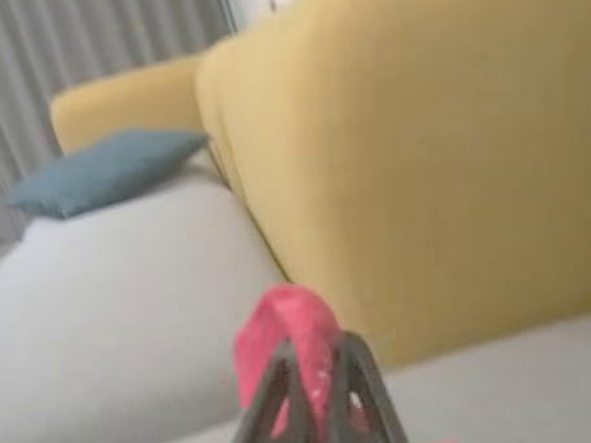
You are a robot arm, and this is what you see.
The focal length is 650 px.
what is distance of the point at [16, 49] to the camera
~360.6 centimeters.
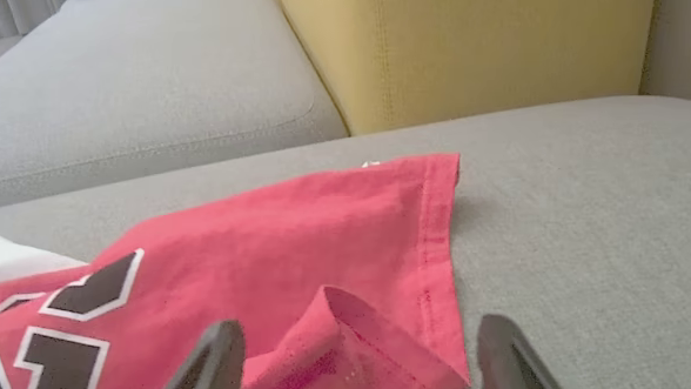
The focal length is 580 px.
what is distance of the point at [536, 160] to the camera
~38.9 centimeters.
